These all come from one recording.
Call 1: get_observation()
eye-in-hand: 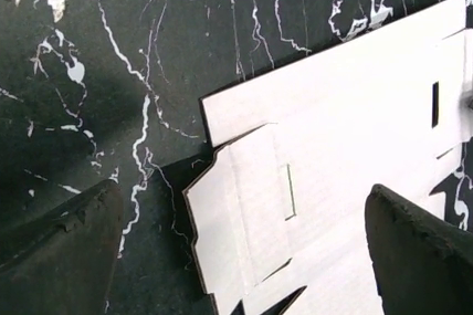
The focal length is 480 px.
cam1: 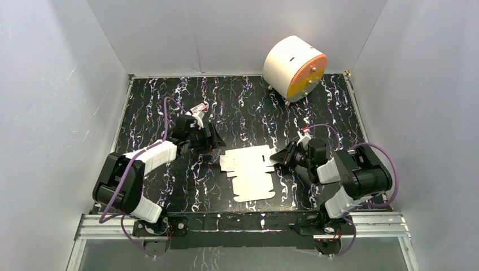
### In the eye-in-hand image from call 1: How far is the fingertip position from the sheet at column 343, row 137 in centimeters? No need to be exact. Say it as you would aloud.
Twelve centimetres.

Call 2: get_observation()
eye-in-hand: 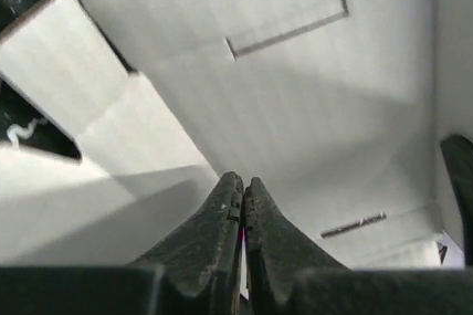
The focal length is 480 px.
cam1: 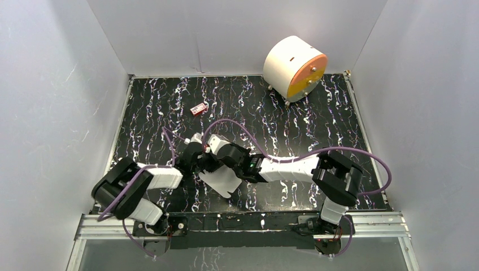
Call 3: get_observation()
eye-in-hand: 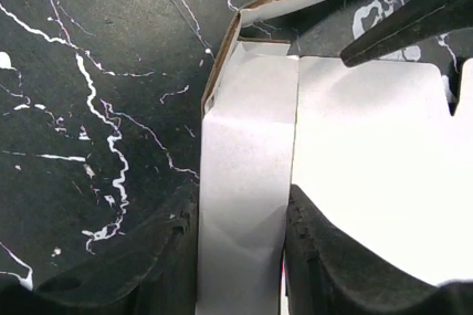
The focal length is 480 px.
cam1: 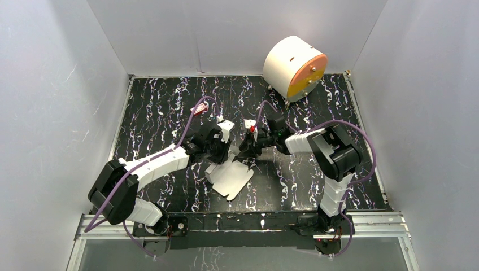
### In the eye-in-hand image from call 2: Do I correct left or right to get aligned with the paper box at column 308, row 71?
Right.

